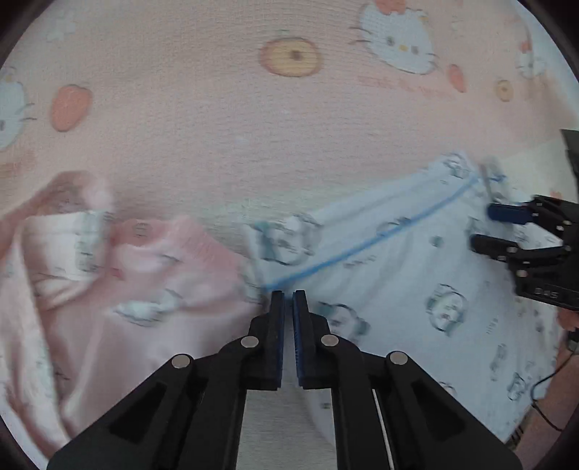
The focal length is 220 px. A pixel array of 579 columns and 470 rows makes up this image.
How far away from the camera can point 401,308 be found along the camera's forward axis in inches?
5.38

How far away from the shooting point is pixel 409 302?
5.45 inches

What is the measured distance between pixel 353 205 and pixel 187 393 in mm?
143

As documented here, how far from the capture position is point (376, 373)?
0.064m

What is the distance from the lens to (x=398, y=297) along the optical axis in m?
0.138

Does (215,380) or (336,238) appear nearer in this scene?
(215,380)

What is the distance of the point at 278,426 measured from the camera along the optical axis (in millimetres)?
103

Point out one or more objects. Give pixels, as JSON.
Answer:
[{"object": "thin black cable", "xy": [533, 400]}, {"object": "pink pyjama garment", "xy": [144, 289]}]

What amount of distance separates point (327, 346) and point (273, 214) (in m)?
0.089

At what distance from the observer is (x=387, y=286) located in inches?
5.48

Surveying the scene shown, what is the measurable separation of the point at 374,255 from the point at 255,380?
0.112 m

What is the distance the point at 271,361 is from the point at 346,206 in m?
0.111

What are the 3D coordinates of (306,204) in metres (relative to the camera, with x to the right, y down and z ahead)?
(0.013, -0.024, 0.144)

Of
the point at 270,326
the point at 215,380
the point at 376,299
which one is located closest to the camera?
the point at 215,380

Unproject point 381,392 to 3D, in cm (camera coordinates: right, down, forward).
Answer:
(3.5, 5.5, 6.2)

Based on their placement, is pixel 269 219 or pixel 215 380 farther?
pixel 269 219

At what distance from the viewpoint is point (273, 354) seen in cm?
7.7

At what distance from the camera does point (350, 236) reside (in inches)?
5.67
